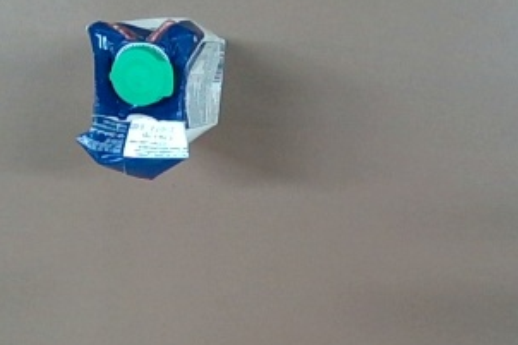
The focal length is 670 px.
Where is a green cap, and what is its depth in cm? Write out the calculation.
Pixel: (141, 74)
Endpoints: (110, 74), (172, 74)
Apparent span = 172 - 110 = 62 px
Physical span ≈ 3.4 cm
Distance from the camera = focal length · physical span / apparent span = 670 · 3.4 / 62 = 36.7 cm
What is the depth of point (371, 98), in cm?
54.9
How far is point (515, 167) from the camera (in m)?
0.564
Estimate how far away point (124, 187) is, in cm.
56.7
